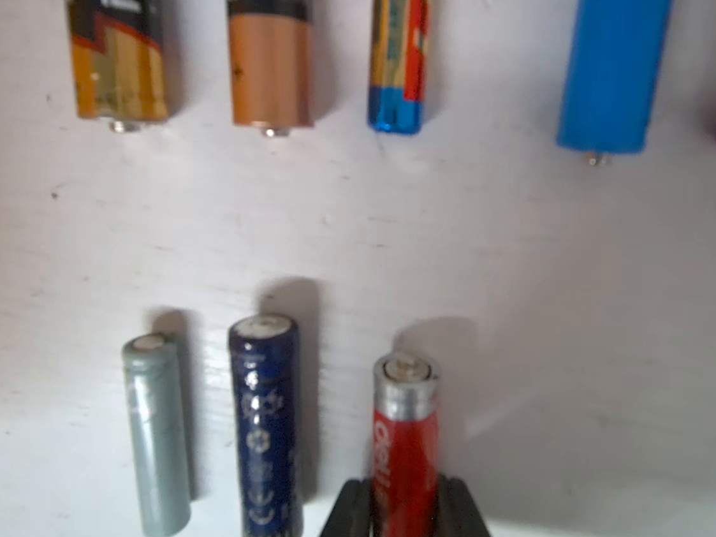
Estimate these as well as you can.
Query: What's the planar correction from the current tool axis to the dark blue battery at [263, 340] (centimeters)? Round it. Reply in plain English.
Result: Shift 3 cm to the left and 4 cm up.
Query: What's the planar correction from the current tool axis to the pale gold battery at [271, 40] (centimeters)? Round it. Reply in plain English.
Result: Shift 2 cm to the left and 9 cm up.
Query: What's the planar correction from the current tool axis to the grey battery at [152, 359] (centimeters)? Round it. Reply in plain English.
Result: Shift 5 cm to the left and 3 cm up.
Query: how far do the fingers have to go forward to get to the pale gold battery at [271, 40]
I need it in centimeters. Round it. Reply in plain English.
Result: 1 cm forward.
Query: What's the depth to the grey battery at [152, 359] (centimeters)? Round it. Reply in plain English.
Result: The grey battery at [152, 359] sits about 9 cm away.
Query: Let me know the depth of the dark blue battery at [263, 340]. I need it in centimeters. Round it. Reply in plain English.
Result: 8 cm.
